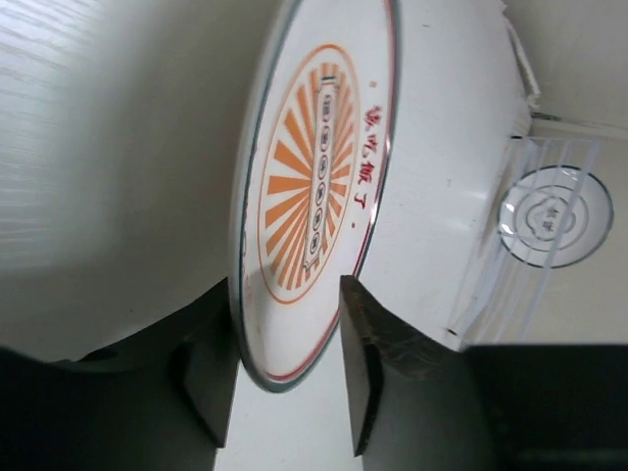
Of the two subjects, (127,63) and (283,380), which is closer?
(127,63)

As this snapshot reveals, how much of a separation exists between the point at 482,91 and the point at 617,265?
2.281ft

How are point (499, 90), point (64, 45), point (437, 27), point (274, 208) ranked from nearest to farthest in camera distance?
point (64, 45), point (274, 208), point (437, 27), point (499, 90)

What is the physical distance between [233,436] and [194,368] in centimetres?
16.1

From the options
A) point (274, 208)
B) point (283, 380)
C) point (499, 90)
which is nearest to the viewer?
point (274, 208)

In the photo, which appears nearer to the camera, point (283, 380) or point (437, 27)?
point (283, 380)

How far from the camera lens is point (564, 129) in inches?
34.53

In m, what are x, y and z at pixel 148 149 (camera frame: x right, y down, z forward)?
(-0.051, -0.026, 0.122)

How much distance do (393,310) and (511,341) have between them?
0.744m

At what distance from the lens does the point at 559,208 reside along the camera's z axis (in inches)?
27.28

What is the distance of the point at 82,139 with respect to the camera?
10.5 centimetres

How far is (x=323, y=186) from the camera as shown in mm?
177

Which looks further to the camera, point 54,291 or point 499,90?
point 499,90

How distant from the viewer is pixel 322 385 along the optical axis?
1.003 ft

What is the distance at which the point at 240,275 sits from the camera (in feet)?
0.377

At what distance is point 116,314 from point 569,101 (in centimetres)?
83.7

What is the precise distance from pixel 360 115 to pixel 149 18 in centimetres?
11.0

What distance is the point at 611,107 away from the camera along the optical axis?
2.363 ft

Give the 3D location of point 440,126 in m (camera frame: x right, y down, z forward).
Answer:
(0.108, -0.093, 0.344)

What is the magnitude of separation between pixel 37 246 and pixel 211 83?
0.073m

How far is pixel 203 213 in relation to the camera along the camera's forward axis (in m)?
0.149

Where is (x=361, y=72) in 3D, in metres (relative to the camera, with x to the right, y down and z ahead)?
(0.022, -0.075, 0.184)

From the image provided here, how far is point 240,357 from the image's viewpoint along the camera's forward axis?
0.423 feet
